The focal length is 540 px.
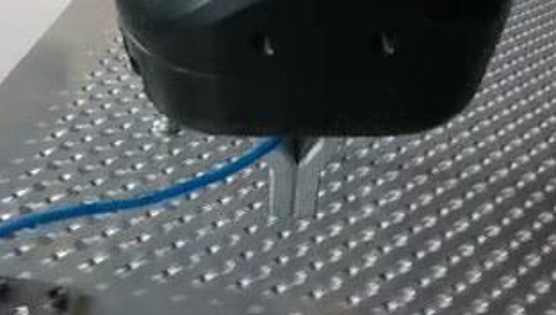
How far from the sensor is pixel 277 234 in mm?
322

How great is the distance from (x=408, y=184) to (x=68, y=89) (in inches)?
10.22

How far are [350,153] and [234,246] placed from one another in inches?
4.88

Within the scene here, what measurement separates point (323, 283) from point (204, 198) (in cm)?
9.2

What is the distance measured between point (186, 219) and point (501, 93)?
1.015 ft

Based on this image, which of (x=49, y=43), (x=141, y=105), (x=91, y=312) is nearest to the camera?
(x=91, y=312)

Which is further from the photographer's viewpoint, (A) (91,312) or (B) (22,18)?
(B) (22,18)

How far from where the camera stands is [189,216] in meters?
0.323

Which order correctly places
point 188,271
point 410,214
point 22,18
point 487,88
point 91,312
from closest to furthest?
point 91,312 < point 188,271 < point 410,214 < point 487,88 < point 22,18

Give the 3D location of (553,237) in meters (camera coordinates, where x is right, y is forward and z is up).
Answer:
(0.175, 0.353, -0.051)

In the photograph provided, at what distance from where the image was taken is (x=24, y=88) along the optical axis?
40.0cm

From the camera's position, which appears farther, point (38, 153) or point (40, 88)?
point (40, 88)

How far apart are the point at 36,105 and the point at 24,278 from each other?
157 mm

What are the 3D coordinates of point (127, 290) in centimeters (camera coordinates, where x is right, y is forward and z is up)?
(-7.8, 27.6, -6.9)

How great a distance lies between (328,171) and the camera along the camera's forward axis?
1.225 feet

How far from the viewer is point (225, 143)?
1.251ft

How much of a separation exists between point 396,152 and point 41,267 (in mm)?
250

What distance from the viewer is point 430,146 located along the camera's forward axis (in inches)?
16.10

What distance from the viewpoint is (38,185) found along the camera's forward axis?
32.7cm

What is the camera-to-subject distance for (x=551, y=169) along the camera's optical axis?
0.405m

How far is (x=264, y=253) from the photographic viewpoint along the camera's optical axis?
30.9 centimetres

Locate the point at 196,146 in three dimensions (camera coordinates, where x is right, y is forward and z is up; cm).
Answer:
(-5.7, 37.5, 0.7)

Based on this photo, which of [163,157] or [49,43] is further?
[49,43]
